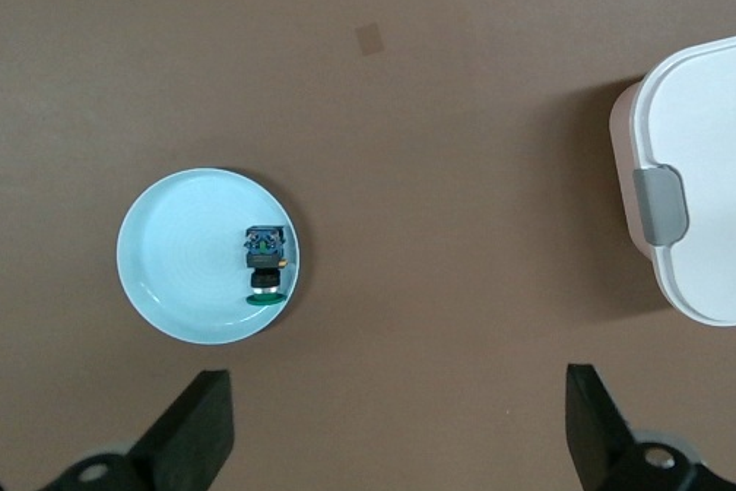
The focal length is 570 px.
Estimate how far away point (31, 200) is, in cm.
58.4
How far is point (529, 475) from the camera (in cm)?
63.5
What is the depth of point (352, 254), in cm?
60.5
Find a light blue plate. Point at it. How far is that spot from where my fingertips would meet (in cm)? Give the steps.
Where the fingertips would meet: at (402, 376), depth ≈ 16.4 cm
Light blue plate: at (186, 273), depth ≈ 59.5 cm
Forward = object depth − fingertip depth = 59.5 − 16.4 = 43.1 cm
Right of the fingertips ≈ -25.6 cm
Down from the fingertips ≈ 5.5 cm
Distance = √(forward² + right² + down²) = √(43.1² + (-25.6)² + 5.5²) = 50.4 cm
